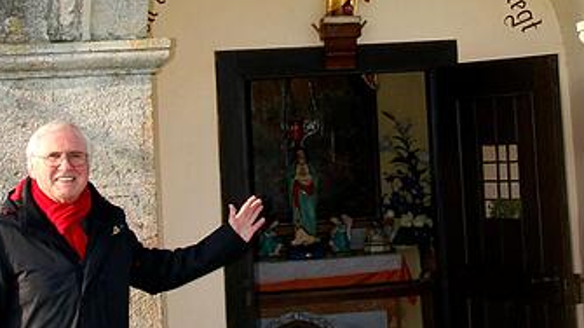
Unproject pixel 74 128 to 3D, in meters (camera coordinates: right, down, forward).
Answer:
(-0.73, -0.12, 4.40)

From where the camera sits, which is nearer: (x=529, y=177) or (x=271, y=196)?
(x=529, y=177)

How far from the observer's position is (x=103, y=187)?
518 cm

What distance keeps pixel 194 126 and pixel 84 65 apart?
5.92 ft

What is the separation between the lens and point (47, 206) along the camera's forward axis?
4374mm

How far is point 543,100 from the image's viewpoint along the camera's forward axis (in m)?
6.23

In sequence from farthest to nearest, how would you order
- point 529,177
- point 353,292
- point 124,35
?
point 353,292
point 529,177
point 124,35

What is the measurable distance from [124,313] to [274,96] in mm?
4526

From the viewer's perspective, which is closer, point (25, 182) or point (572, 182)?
point (25, 182)

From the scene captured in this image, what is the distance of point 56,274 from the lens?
14.1 feet

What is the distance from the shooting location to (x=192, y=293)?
22.6 ft

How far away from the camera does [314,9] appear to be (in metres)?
6.95

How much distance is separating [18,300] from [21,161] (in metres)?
0.97

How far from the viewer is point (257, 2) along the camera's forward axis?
6.96 metres

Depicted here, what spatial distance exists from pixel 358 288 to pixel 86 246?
12.6 ft

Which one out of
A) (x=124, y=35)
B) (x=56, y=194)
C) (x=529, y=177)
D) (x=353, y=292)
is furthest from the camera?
(x=353, y=292)

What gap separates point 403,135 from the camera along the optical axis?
9.28m

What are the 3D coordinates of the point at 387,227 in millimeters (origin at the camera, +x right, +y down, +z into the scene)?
(648, 430, 8771)

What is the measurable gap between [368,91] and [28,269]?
5158 mm

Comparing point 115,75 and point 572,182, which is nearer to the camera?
point 115,75

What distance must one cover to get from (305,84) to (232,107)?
209 centimetres

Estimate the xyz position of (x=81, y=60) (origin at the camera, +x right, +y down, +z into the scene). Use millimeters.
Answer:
(-823, -403, 5155)

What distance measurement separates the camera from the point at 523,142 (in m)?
6.37
